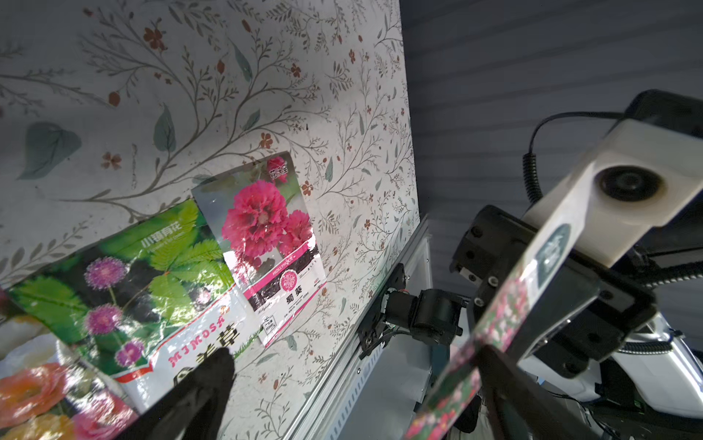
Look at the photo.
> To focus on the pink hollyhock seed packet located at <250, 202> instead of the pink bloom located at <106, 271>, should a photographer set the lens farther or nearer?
farther
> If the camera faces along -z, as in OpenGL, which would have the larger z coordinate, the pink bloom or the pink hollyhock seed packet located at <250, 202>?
the pink bloom
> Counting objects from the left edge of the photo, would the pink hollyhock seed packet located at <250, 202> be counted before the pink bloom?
no
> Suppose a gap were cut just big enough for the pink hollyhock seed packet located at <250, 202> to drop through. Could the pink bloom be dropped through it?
yes
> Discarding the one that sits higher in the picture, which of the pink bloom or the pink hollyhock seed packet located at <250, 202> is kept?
the pink bloom
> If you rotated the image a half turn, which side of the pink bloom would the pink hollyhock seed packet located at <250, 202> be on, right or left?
left
